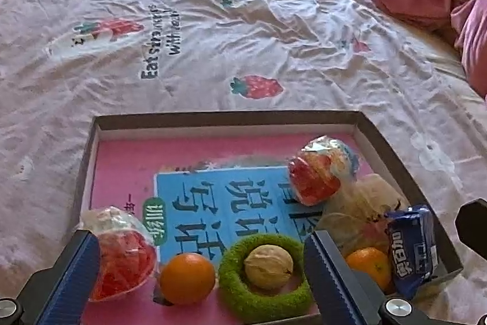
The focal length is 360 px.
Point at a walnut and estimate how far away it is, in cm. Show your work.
Pixel: (269, 266)
Endpoints: (243, 269), (294, 269)
Size in pixels = 294 - 243 = 51 px
Real size ≈ 3.6 cm
Distance = focal length × real size / size in pixels = 360 × 3.6 / 51 = 25.4 cm
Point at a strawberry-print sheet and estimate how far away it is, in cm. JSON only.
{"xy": [95, 46], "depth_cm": 50.9}
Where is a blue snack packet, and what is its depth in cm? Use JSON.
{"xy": [413, 255], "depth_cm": 21.2}
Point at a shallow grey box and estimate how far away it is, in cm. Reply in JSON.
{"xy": [228, 119], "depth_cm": 37.5}
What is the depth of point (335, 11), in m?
0.744
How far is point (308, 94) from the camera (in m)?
0.480
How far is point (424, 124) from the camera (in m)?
0.450
